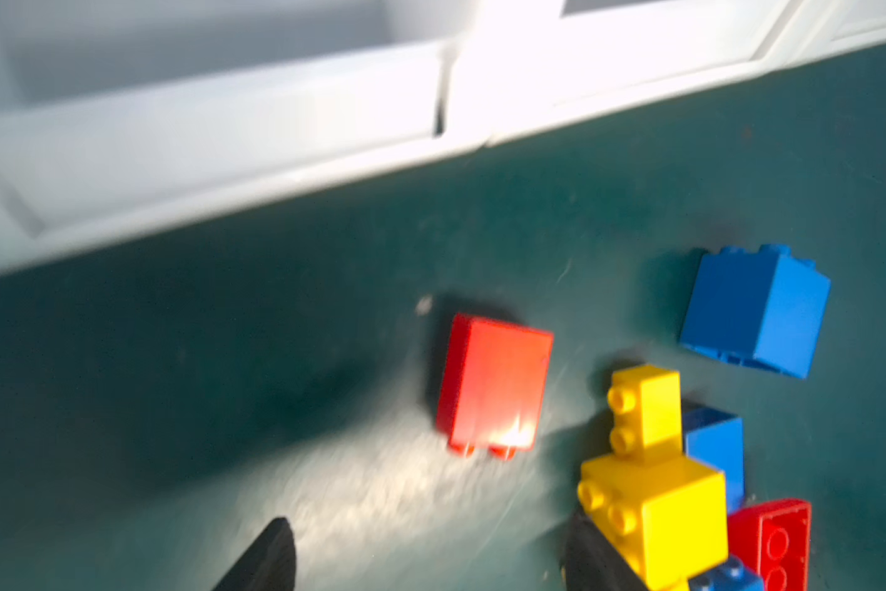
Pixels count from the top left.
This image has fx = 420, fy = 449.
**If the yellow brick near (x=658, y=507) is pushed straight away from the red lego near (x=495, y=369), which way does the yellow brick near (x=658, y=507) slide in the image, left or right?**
right

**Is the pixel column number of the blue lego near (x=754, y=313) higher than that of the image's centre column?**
yes

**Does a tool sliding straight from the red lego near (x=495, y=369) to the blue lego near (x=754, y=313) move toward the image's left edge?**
no

